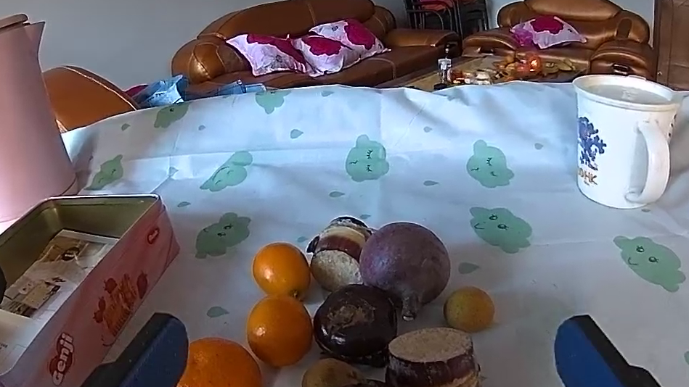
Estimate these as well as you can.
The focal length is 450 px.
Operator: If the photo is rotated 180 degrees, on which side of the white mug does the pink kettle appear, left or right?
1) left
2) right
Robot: 2
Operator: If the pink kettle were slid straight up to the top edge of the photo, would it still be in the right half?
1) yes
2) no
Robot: 2
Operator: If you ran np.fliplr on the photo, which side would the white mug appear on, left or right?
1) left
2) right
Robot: 1
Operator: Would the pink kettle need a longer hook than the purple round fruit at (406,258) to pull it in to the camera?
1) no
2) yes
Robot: 2
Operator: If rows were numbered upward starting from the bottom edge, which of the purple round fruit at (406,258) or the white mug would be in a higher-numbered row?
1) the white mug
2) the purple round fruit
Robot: 1
